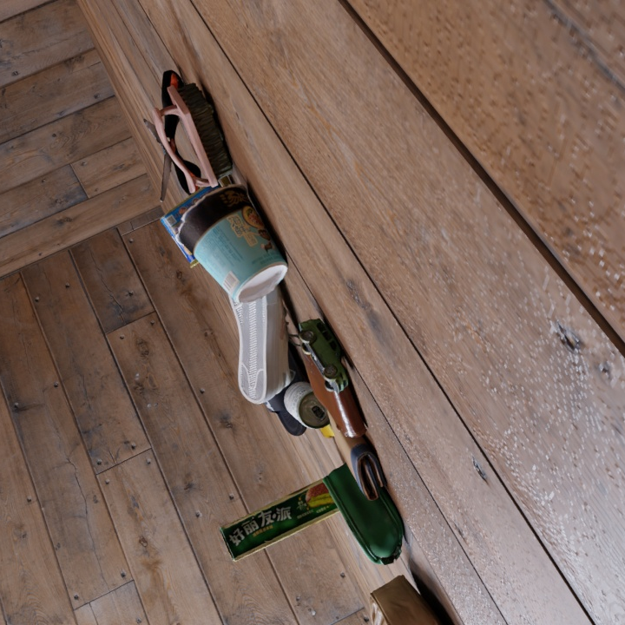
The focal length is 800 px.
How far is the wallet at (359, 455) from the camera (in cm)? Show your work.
Edge pixels: (341, 420), (376, 499)
True span across the view ≈ 11.4 cm
Apparent span = √((376 − 341)² + (499 − 420)²) = 86 px
Distance = focal length × true span / apparent span = 800 × 11.4 / 86 = 106.0 cm
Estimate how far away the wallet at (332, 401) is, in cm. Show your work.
Edge pixels: (302, 345), (359, 438)
True span across the view ≈ 13.5 cm
Apparent span = √((359 − 302)² + (438 − 345)²) = 109 px
Distance = focal length × true span / apparent span = 800 × 13.5 / 109 = 99.1 cm
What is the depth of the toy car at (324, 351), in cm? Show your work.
Edge pixels: (307, 320), (345, 388)
True span across the view ≈ 8.8 cm
Apparent span = √((345 − 307)² + (388 − 320)²) = 78 px
Distance = focal length × true span / apparent span = 800 × 8.8 / 78 = 90.3 cm
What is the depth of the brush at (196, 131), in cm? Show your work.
Edge pixels: (172, 85), (208, 185)
True span across the view ≈ 13.6 cm
Apparent span = √((208 − 172)² + (185 − 85)²) = 106 px
Distance = focal length × true span / apparent span = 800 × 13.6 / 106 = 102.6 cm
